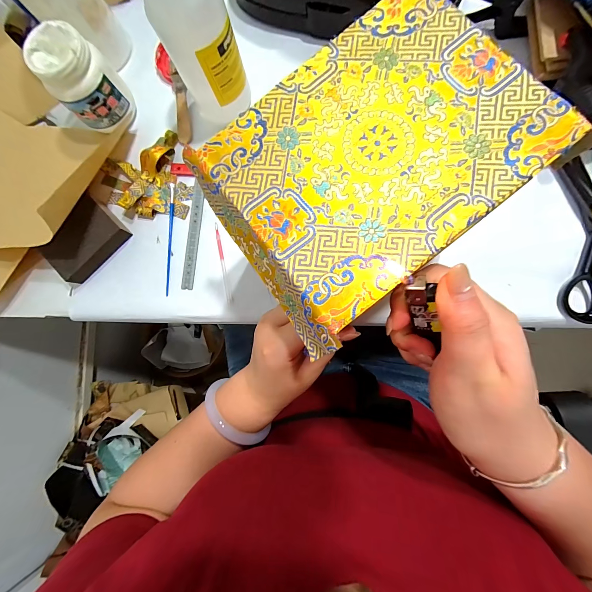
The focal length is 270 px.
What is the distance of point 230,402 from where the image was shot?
0.285 m

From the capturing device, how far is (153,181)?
1.197 feet

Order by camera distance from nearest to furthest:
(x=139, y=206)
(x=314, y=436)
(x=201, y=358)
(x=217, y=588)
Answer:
1. (x=217, y=588)
2. (x=314, y=436)
3. (x=139, y=206)
4. (x=201, y=358)

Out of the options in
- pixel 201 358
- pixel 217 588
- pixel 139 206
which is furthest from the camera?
pixel 201 358

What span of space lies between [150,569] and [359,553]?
12.8 centimetres

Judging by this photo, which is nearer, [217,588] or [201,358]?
[217,588]

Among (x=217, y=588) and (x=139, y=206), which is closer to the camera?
(x=217, y=588)

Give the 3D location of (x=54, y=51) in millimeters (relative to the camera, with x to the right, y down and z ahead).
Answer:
(-286, -290, 318)

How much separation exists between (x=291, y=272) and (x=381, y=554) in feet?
0.594

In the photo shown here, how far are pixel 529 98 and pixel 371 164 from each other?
0.097m

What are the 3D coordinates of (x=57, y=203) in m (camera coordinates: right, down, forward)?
(-0.253, -0.099, 0.286)

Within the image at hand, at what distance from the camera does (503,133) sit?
0.154m

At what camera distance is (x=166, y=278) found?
35.7cm

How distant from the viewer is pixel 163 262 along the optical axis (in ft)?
1.166

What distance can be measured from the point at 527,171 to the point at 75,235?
45.4cm

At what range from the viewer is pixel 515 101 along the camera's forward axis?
155 mm

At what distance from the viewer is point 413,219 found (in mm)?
155

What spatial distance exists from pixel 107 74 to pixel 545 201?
0.558m

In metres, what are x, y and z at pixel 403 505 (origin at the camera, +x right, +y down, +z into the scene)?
(0.076, 0.147, 0.189)

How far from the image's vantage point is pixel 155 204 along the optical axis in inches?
14.24

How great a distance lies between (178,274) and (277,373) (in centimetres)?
20.8

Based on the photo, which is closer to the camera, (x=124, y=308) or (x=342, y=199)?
(x=342, y=199)

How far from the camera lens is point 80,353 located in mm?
694
